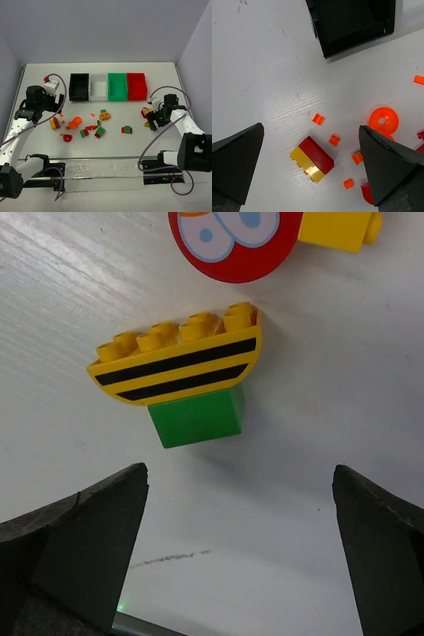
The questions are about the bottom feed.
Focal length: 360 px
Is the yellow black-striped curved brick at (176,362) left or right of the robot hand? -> Looks like left.
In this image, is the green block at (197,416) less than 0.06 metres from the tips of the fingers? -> Yes.
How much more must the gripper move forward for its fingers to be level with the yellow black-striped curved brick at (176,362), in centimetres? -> Something like 1.6 centimetres.
